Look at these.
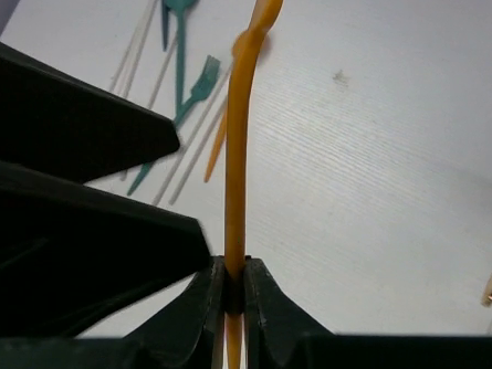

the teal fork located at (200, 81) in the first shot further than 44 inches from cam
No.
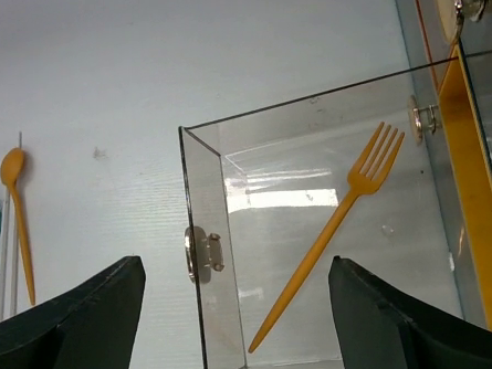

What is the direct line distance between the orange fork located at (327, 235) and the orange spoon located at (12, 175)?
Around 13.5 inches.
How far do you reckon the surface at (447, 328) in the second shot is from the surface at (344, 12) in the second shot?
Around 15.4 inches.
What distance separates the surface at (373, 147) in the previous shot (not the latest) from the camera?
Around 16.1 inches.
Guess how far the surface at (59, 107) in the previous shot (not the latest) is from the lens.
Around 5.7 inches.
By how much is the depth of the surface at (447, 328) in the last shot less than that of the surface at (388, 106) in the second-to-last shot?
13.0 inches.
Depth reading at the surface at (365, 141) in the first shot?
Around 16.3 inches.
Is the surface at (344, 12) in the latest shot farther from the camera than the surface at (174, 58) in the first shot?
No.
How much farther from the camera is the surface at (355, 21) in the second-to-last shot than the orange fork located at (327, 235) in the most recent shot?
2.7 inches.
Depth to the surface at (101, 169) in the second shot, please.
Around 17.8 inches.
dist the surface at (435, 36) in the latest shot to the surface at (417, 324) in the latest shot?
Around 9.3 inches.
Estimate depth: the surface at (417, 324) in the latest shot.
Around 3.4 inches.
